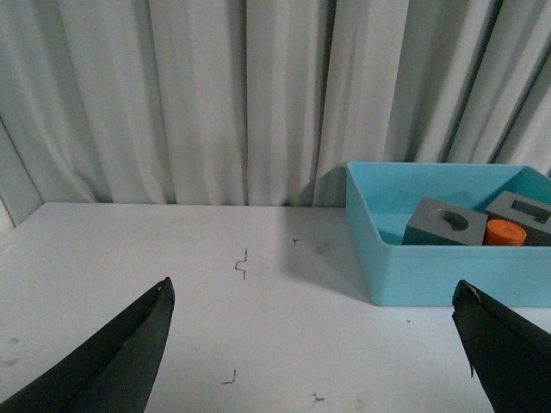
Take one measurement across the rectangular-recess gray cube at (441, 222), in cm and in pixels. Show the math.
True span ≈ 10.2 cm
Opposite edges: (409, 220), (485, 225)
Span in pixels = √((485 − 409)² + (225 − 220)²) = 76 px
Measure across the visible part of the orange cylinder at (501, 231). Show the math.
True span ≈ 5.0 cm
Opposite edges: (486, 231), (526, 233)
Span in pixels = √((526 − 486)² + (233 − 231)²) = 40 px
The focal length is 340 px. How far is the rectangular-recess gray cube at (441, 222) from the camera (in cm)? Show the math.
Distance = focal length × true span / span in pixels = 340 × 10.2 / 76 = 45.6 cm
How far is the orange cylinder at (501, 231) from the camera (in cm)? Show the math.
Distance = focal length × true span / span in pixels = 340 × 5.0 / 40 = 42.5 cm
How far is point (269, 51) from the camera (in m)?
0.479
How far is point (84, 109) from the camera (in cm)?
55.1
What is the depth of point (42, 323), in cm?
41.2
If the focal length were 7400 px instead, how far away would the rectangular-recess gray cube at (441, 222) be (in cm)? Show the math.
Distance = focal length × true span / span in pixels = 7400 × 10.2 / 76 = 993.2 cm
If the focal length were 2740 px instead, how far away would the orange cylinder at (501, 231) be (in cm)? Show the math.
Distance = focal length × true span / span in pixels = 2740 × 5.0 / 40 = 342.5 cm
